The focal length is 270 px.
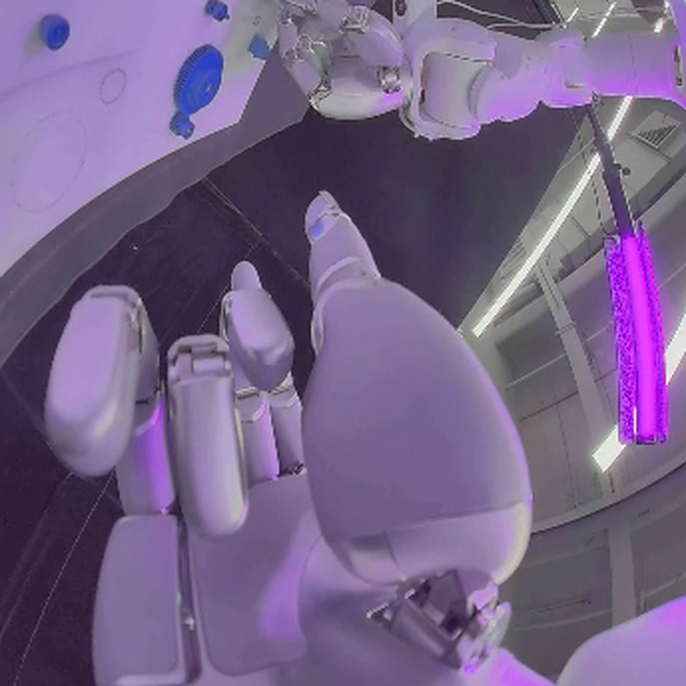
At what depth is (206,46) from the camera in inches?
6.59

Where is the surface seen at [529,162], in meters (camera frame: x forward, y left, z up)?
(1.035, -0.941, 0.689)

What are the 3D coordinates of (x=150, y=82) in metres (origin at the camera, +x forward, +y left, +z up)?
(0.142, 0.156, 0.168)

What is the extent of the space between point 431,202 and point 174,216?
3.281 ft

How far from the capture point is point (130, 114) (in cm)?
14.5

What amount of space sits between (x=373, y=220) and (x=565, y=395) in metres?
2.405

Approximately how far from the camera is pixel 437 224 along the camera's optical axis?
1129 mm

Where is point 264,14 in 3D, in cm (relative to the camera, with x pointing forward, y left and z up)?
(20.1, 8.4, 29.1)

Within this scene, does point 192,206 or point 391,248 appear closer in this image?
point 192,206

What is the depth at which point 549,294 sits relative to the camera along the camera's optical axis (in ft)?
7.118

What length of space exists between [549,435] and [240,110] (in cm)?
298.1

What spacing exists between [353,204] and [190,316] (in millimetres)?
718

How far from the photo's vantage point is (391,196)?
1.055 m

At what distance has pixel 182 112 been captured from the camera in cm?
19.5

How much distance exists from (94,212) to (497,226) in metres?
1.448

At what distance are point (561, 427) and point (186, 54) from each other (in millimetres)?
3052

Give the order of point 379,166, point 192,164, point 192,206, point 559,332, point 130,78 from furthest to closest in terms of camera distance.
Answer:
point 559,332 > point 379,166 > point 192,206 > point 192,164 > point 130,78

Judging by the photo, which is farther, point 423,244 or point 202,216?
point 423,244

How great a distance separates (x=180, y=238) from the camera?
2.137 ft

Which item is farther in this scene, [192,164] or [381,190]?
[381,190]

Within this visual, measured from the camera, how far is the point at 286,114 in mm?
534

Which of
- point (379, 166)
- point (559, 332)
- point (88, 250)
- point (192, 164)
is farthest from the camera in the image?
point (559, 332)

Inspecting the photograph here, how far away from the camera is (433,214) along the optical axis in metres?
1.108
